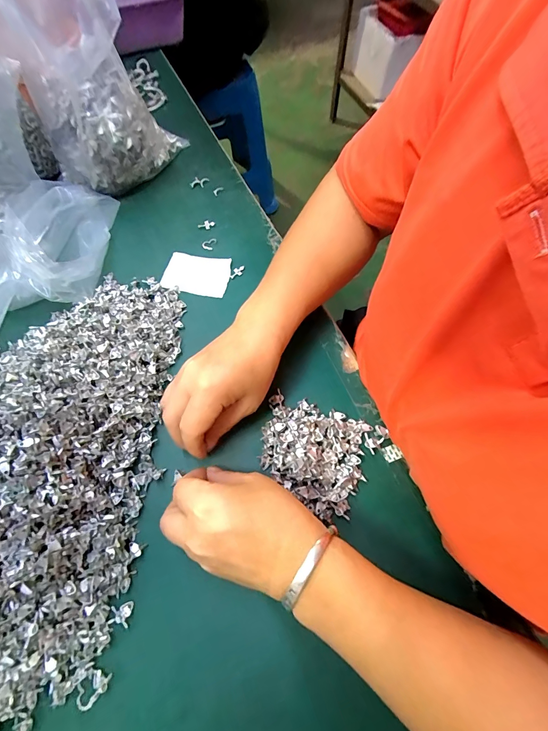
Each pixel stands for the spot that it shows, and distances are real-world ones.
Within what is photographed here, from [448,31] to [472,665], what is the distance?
32.6 centimetres

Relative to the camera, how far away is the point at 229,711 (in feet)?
0.74

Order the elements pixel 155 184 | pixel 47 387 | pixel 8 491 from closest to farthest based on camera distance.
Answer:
pixel 8 491 → pixel 47 387 → pixel 155 184

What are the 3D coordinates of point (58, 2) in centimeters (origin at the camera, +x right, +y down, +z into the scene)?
(-23.4, -39.1, 32.9)

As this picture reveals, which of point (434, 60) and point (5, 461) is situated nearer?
point (434, 60)

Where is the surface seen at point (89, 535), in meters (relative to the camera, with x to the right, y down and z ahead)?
(-0.139, 0.125, 0.237)

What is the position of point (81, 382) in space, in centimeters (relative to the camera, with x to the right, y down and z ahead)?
(-16.6, 1.4, 26.9)

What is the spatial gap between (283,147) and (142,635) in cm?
169.5

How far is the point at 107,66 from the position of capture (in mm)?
337

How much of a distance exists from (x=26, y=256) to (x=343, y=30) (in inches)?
59.73

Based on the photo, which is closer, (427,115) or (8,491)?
(427,115)

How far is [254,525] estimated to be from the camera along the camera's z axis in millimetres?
208

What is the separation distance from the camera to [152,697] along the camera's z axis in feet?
0.75

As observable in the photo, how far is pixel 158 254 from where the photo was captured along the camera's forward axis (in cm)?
39.3

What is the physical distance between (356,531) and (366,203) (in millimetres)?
267

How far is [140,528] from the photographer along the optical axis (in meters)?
0.27

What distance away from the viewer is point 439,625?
190 millimetres

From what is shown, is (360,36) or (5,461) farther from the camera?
(360,36)

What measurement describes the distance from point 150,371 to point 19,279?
169mm

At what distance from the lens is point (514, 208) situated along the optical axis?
5.63 inches

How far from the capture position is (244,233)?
0.40 meters

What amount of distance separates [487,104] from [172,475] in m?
0.32

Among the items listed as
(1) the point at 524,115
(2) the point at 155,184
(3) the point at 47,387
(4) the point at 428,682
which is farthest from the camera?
(2) the point at 155,184
